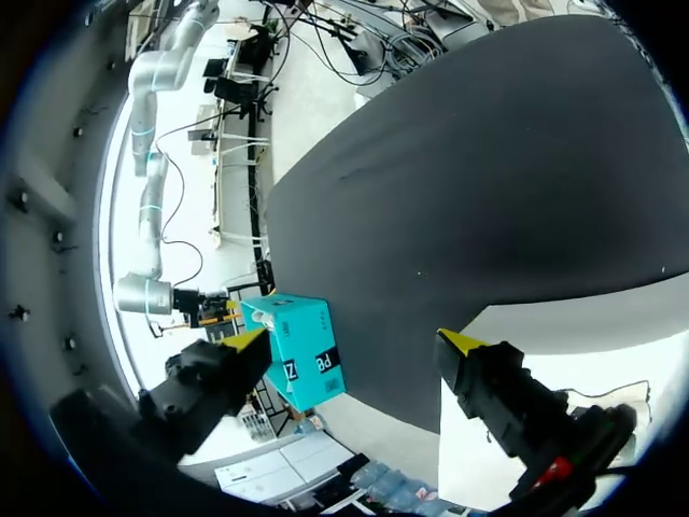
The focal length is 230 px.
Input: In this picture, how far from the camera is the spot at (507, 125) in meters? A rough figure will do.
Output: 0.2 m
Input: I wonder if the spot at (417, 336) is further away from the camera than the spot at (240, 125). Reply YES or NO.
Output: NO
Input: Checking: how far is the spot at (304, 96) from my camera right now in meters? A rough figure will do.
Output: 2.0 m
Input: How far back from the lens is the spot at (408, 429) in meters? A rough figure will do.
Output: 1.4 m
